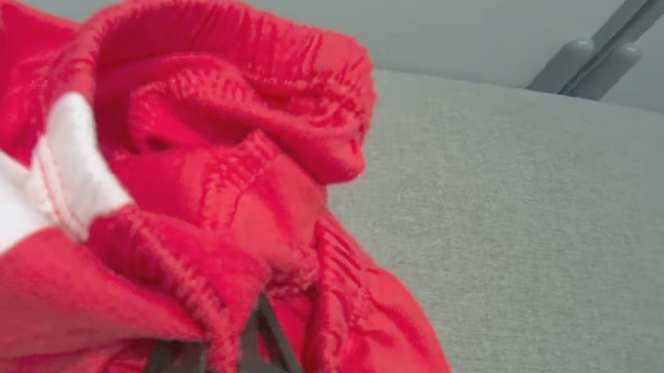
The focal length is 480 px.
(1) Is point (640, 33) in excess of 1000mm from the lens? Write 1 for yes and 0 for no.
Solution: 0
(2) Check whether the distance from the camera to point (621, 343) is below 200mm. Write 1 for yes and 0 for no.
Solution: 0
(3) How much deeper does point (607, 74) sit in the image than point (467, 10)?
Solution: 116mm
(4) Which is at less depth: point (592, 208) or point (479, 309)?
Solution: Point (479, 309)
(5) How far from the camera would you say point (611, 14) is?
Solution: 685mm
